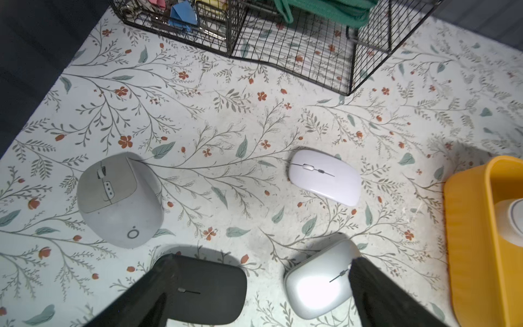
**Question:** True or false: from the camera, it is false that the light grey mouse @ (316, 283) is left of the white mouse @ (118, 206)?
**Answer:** true

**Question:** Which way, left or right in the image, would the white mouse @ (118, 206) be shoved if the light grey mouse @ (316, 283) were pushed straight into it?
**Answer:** left

